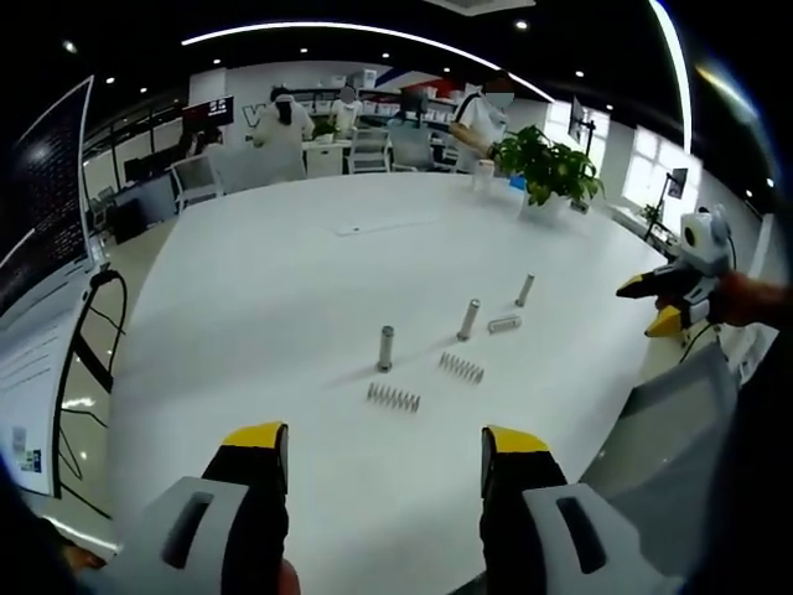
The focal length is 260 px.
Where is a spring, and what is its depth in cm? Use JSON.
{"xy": [384, 396], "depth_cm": 25.7}
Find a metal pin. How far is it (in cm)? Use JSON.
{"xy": [464, 335], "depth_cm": 32.1}
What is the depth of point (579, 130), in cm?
134.2
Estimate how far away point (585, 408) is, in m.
0.24
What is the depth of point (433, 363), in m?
0.29
